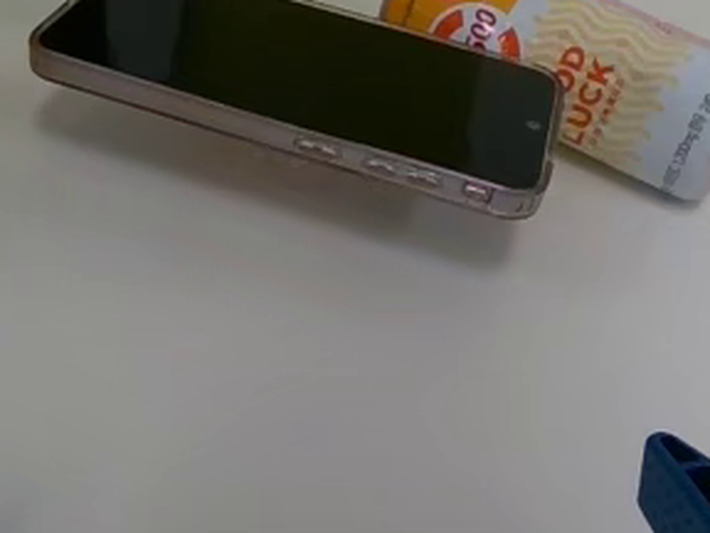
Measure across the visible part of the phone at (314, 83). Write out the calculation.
Actual span ≈ 16.1 cm
Edge pixels: (59, 9), (549, 151)
Span in pixels = √((549 - 59)² + (151 - 9)²) = 510 px
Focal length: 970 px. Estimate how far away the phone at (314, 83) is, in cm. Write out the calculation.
Distance = focal length · actual span / span in pixels = 970 · 16.1 / 510 = 30.6 cm
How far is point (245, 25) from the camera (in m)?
0.322
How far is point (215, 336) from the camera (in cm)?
26.5
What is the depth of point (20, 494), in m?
0.220
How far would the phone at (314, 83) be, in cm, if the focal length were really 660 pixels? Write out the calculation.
Distance = focal length · actual span / span in pixels = 660 · 16.1 / 510 = 20.8 cm
